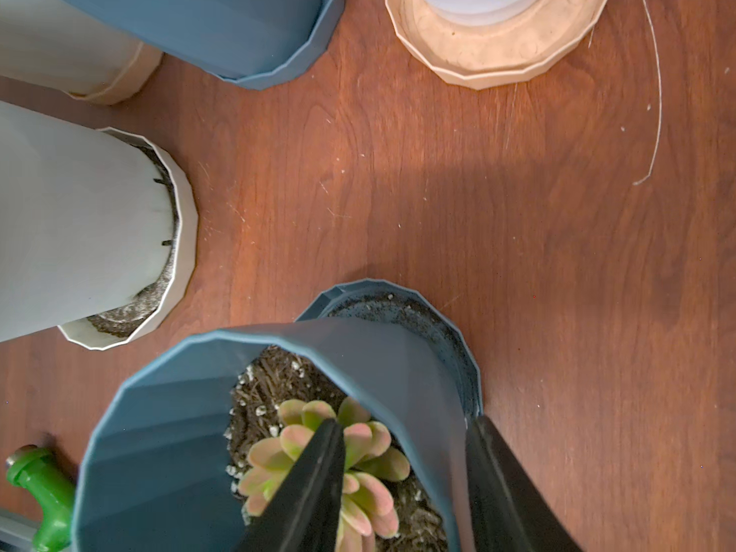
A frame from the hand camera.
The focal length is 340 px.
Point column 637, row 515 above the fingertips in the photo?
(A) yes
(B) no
B
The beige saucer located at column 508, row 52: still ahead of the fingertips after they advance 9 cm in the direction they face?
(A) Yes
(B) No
A
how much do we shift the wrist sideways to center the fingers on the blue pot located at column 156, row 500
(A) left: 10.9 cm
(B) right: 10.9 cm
A
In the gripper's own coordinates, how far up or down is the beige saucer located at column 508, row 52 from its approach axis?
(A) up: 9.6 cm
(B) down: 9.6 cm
A
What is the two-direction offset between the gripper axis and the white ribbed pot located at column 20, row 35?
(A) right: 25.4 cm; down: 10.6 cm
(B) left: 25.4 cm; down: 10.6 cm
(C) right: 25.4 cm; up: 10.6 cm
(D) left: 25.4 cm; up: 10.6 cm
D
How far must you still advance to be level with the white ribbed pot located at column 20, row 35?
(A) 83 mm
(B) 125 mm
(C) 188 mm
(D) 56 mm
C
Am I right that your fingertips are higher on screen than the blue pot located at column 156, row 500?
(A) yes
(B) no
A
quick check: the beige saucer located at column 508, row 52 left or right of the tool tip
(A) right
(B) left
A
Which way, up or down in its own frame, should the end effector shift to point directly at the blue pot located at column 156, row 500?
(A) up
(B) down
B
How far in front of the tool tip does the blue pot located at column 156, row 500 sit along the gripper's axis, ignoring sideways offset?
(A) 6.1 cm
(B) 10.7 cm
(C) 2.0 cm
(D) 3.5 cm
C
